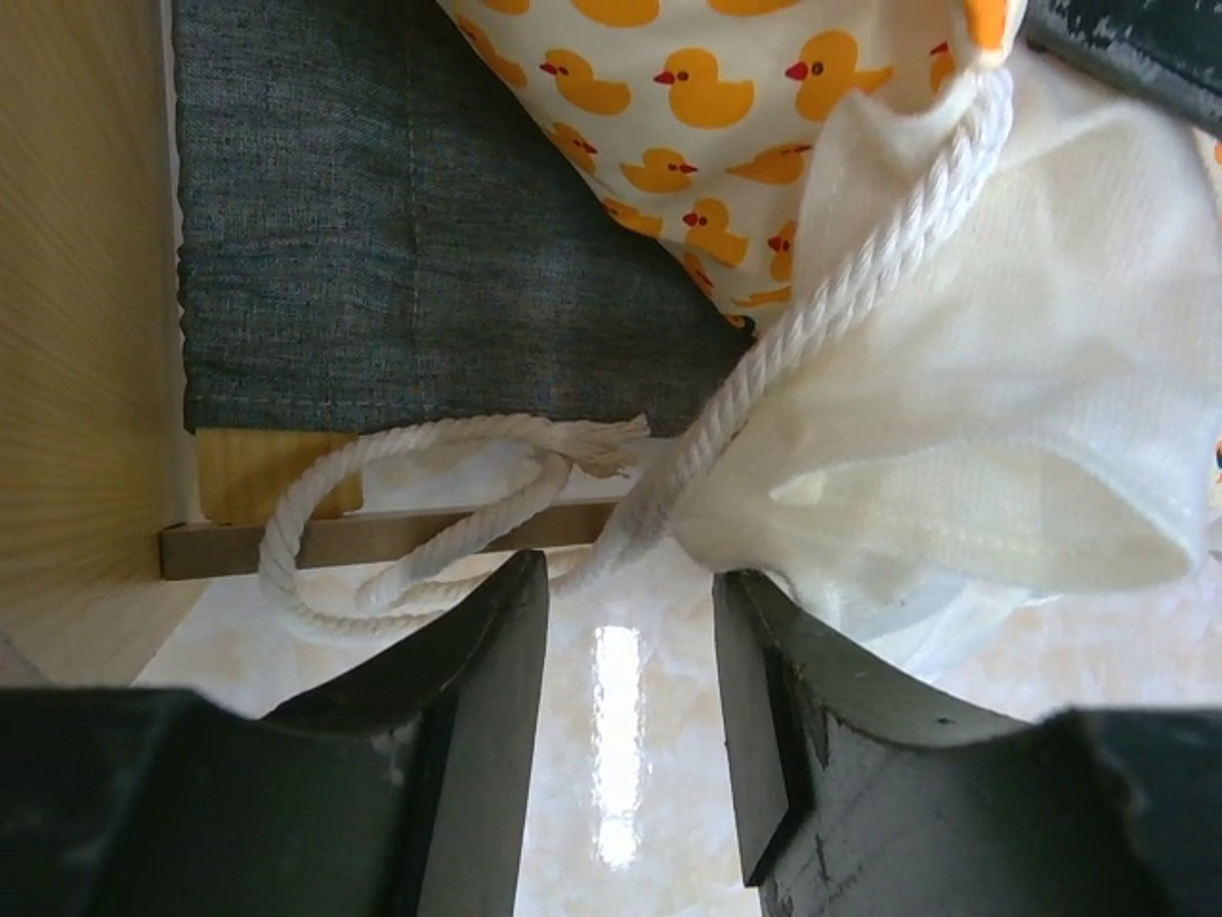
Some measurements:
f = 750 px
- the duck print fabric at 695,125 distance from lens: 14cm.
